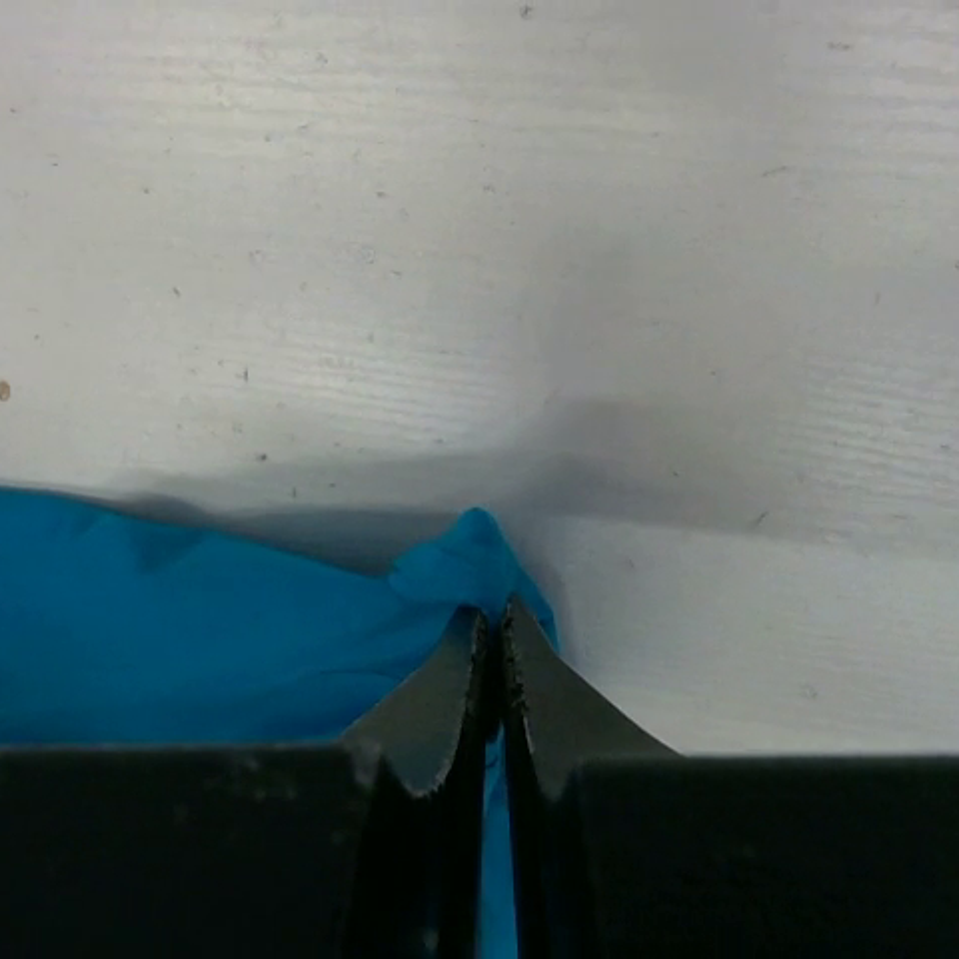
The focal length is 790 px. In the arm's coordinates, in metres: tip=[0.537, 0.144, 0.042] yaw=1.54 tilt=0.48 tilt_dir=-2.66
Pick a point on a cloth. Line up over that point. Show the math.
Cloth: at (20, 618)
Going straight down, the gripper lands at: (529, 522)
Error right in the image: about -0.148 m
Error up in the image: about -0.050 m
Image right, in the arm's axes = (cos(yaw), sin(yaw)) = (cos(1.54), sin(1.54)) = (0.031, 1.000)
Image up, in the arm's axes = (-sin(yaw), cos(yaw)) = (-1.000, 0.031)
Move = error right * image right + error up * image up = -0.148 * (0.031, 1.000) + (-0.050) * (-1.000, 0.031) = (0.045, -0.150) m
New position = tip + move = (0.537, 0.144) + (0.045, -0.150) = (0.582, -0.006) m
Distance to move = sqrt(0.045^2 + (-0.150)^2) = 0.157 m
Lined up before the move (within 0.02 m)? 0.157 >= 0.02, so no
